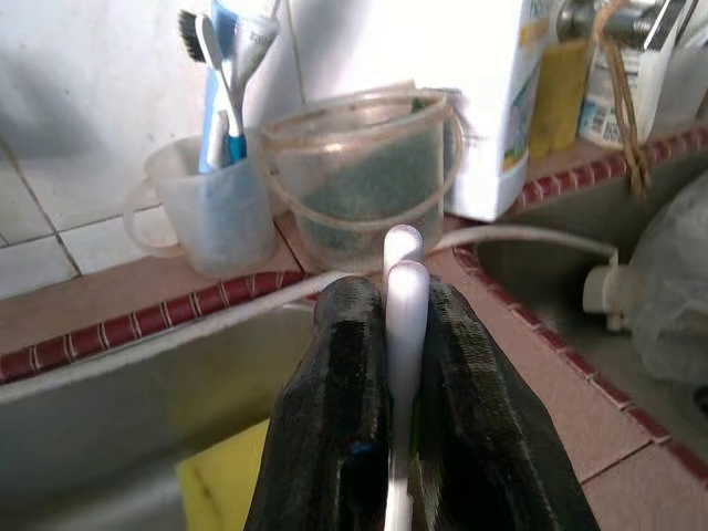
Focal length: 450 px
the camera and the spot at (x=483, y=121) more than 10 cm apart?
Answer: yes
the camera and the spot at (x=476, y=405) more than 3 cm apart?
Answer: yes
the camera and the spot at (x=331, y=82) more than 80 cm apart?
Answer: no
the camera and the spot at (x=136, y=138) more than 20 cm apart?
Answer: yes
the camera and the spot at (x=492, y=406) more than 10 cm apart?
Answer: no
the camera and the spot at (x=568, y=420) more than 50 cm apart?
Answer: no
